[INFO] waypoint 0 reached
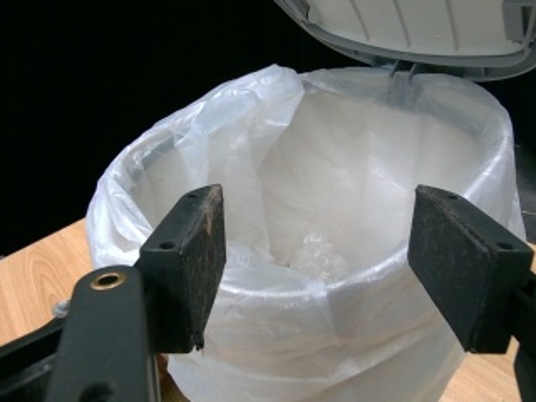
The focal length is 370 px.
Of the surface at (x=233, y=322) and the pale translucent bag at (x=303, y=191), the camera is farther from the pale translucent bag at (x=303, y=191).
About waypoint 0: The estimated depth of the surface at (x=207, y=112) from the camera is 24 centimeters.
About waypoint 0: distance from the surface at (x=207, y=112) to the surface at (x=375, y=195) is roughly 15 centimeters
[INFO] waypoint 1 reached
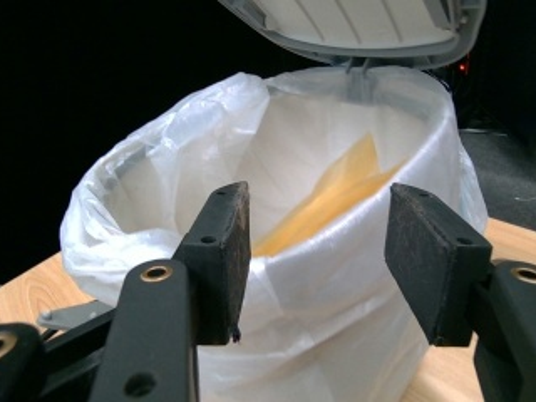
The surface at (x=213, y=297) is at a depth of 8 centimeters.
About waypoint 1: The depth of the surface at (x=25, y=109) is 78 centimeters.
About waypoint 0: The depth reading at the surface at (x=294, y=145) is 30 centimeters.
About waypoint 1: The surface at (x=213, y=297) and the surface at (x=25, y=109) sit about 88 centimeters from each other.
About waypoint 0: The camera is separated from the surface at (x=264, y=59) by 105 centimeters.
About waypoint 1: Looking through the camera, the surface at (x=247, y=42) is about 105 centimeters away.
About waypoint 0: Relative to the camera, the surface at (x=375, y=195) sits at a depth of 29 centimeters.
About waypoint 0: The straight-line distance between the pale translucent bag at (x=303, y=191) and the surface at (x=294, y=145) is 5 centimeters.
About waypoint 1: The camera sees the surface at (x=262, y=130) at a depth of 31 centimeters.
